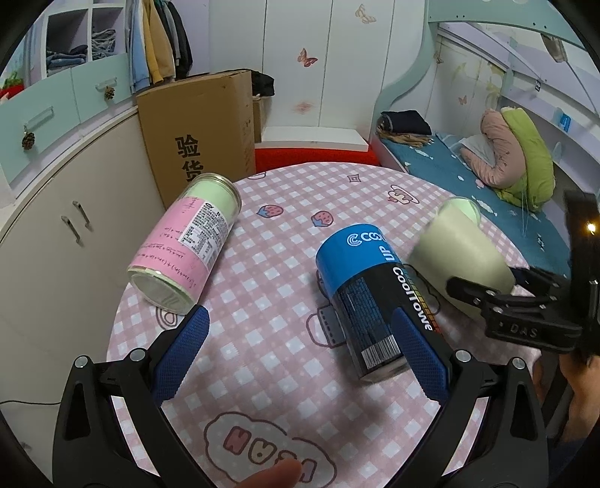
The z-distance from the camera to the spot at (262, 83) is 1.058 m.
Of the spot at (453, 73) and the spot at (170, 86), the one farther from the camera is the spot at (453, 73).
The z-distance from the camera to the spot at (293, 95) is 1.300 m.
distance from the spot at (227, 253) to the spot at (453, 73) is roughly 1.937 m
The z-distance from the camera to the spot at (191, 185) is 0.218 m.
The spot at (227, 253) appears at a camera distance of 0.240 m.
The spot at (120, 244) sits 0.698 m from the camera.
